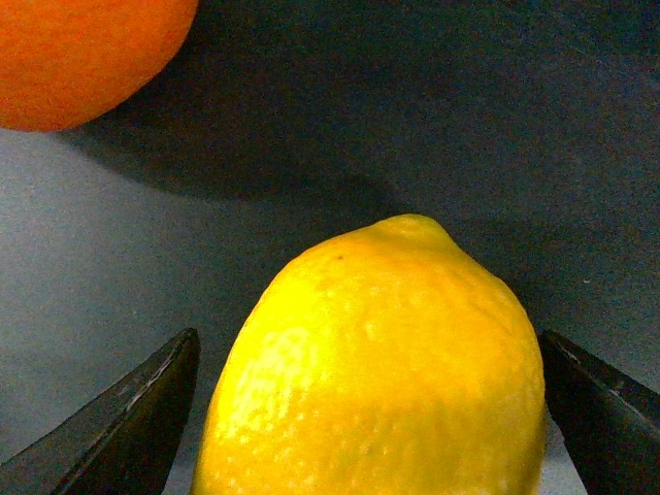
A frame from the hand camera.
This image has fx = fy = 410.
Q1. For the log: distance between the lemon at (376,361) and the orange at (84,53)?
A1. Taking depth into account, the lemon at (376,361) and the orange at (84,53) are 8.1 cm apart.

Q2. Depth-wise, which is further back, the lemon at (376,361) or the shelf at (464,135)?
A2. Of the lemon at (376,361) and the shelf at (464,135), the more remote from the camera is the shelf.

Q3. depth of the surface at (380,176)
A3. The distance from the camera to the surface at (380,176) is 12.2 cm.

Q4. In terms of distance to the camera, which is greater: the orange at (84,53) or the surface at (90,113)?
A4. Comparing how far the orange at (84,53) and the surface at (90,113) are from the camera, the farther is the surface at (90,113).

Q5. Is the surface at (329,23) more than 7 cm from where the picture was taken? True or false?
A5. True.

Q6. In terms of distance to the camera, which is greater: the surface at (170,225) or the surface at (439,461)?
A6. As for the surface at (170,225) and the surface at (439,461), the farther away is the surface at (170,225).

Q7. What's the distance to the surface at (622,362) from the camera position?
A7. The camera is separated from the surface at (622,362) by 11.6 cm.

